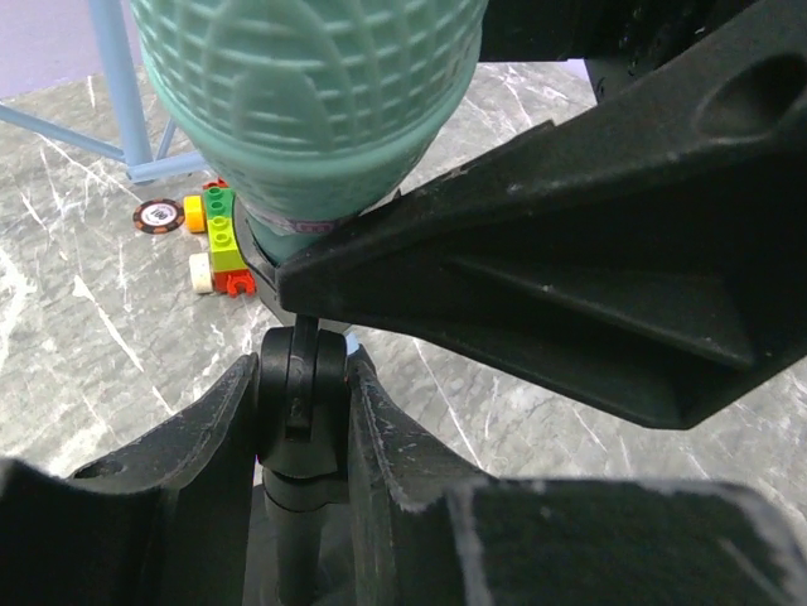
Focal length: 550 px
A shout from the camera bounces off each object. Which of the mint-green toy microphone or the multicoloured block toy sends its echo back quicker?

the mint-green toy microphone

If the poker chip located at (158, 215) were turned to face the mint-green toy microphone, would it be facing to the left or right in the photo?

right

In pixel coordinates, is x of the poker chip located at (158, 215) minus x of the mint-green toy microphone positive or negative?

negative

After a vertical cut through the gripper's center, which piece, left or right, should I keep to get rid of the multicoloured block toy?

right

